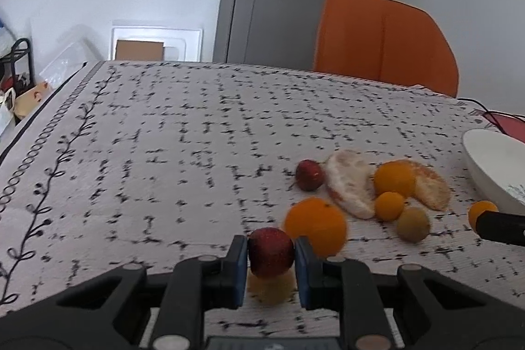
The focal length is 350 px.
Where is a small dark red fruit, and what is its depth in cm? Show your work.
Position in the image: (270, 246)
Edge pixels: (267, 227), (275, 276)
Apparent span = sqrt((275 - 267)^2 + (276 - 227)^2) = 50 px
True span ≈ 2.2 cm
Distance from the camera = focal length * true span / apparent span = 350 * 2.2 / 50 = 15.4 cm
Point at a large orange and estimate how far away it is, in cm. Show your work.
Position in the image: (313, 217)
Edge pixels: (292, 207), (344, 243)
Apparent span = sqrt((344 - 292)^2 + (243 - 207)^2) = 63 px
True span ≈ 4.1 cm
Distance from the camera = focal length * true span / apparent span = 350 * 4.1 / 63 = 22.8 cm
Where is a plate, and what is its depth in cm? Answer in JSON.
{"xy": [514, 176], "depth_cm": 37.3}
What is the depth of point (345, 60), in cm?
78.2
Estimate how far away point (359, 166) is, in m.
0.312
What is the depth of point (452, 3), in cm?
121.2
